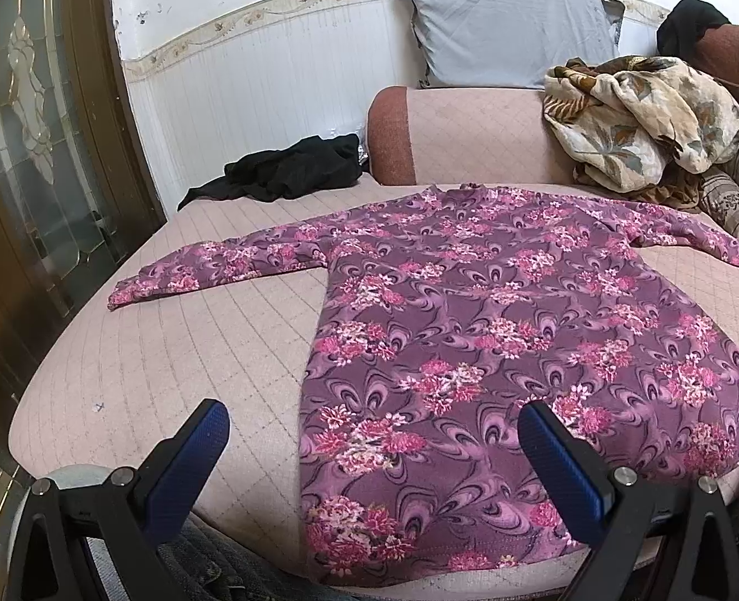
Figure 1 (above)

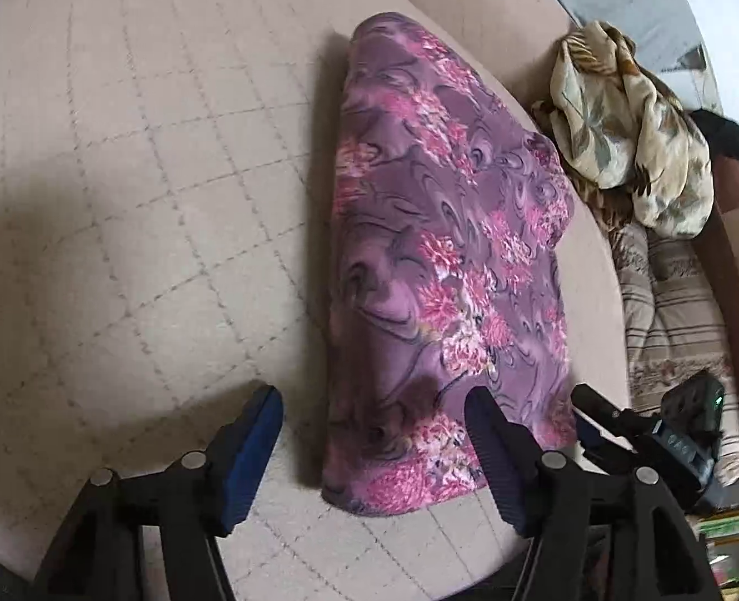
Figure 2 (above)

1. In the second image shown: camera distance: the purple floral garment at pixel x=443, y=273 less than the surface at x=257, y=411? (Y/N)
N.
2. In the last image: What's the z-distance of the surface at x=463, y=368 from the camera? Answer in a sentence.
It's about 13.8 centimeters away.
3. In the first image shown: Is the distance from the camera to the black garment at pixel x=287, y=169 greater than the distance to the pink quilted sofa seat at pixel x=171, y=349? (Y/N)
Y.
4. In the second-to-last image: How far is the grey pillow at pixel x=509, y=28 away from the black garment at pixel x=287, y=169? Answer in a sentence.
It comes to 66.4 centimeters.
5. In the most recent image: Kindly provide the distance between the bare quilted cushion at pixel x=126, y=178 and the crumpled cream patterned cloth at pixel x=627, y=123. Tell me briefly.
Close to 69.7 centimeters.
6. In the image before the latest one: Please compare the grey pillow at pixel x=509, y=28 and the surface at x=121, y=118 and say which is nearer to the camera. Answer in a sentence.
The grey pillow at pixel x=509, y=28 is closer to the camera.
